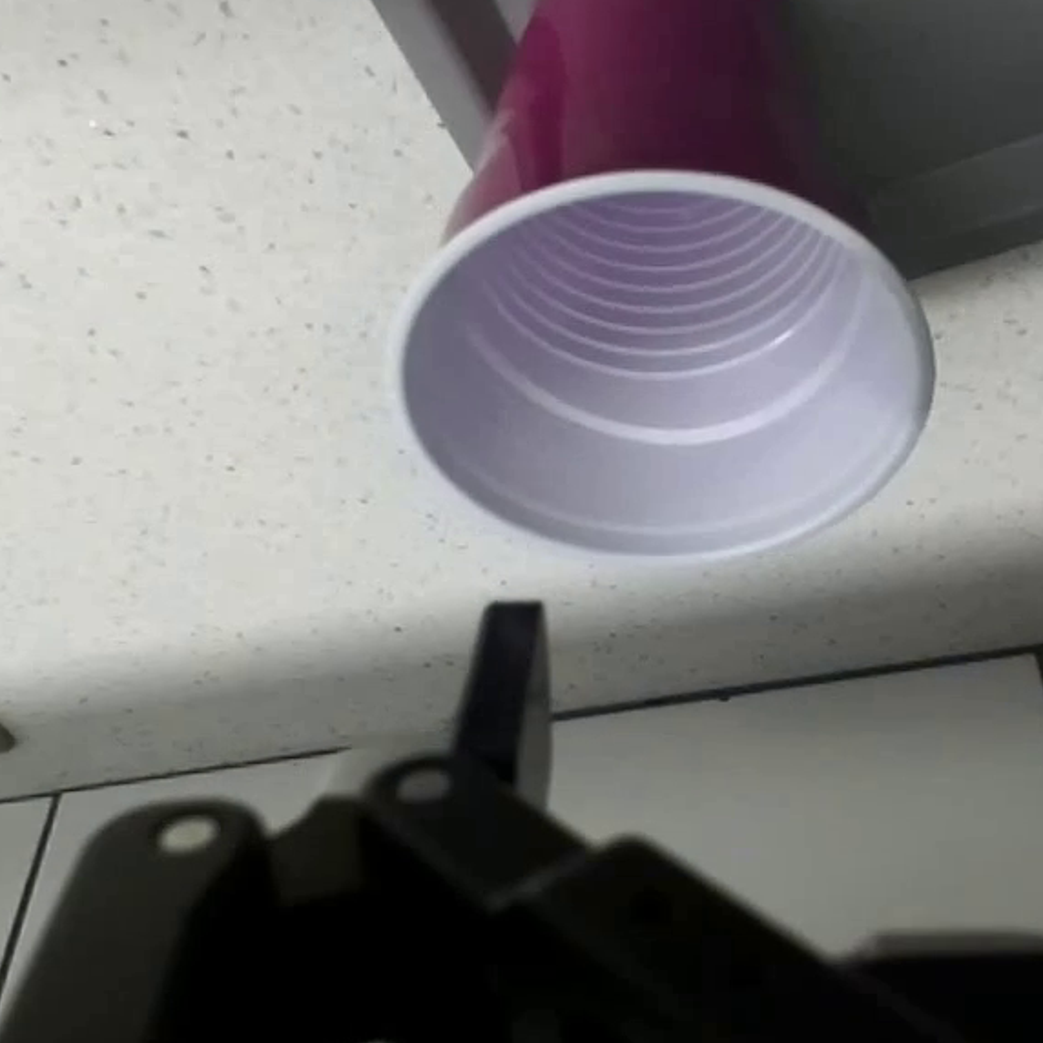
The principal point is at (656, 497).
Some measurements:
Give the 3D coordinates of the mauve cup relative to the camera origin, in millimetres, with the axis convention x right, y down, z forward.

(2, -29, 277)

